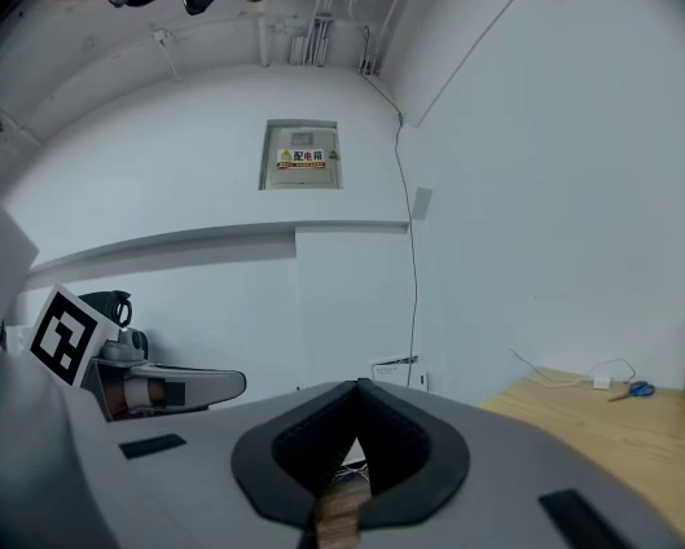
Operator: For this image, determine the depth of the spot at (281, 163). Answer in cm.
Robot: It's about 107.5 cm away.
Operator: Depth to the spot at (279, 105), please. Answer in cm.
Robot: It's 111.8 cm away.
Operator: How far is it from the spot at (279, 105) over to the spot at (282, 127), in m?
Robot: Estimated: 0.214 m.
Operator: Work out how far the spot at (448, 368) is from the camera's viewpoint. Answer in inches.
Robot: Maybe 36.2 in.
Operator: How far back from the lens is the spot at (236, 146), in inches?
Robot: It's roughly 40.1 in from the lens.
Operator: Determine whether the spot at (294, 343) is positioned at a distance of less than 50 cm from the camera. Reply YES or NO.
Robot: NO
